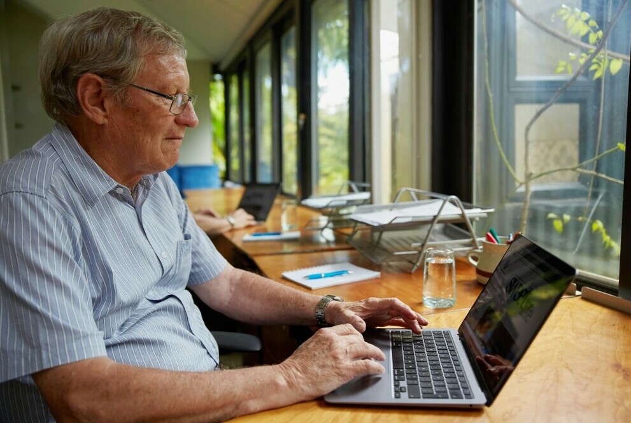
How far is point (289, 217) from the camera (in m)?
2.818
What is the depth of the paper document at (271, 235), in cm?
228.1
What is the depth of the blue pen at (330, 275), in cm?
154.2
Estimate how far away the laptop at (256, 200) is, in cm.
298.4
